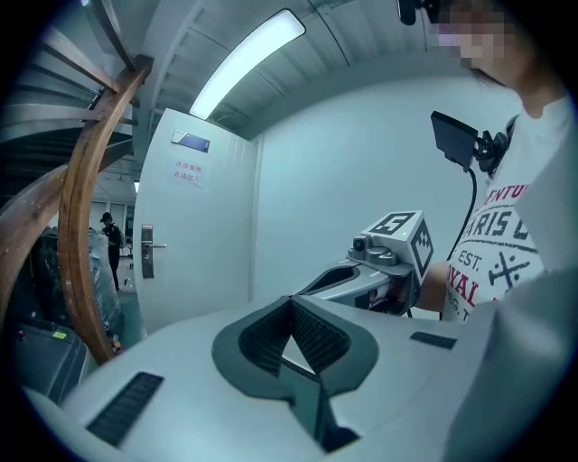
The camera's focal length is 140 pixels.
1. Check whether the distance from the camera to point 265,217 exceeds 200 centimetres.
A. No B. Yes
A.
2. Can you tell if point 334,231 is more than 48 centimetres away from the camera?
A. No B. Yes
B.
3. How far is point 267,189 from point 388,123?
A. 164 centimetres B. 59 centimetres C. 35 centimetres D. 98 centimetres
D.
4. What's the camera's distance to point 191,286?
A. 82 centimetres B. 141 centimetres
A.
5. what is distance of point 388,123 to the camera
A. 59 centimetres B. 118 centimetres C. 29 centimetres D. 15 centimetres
A.
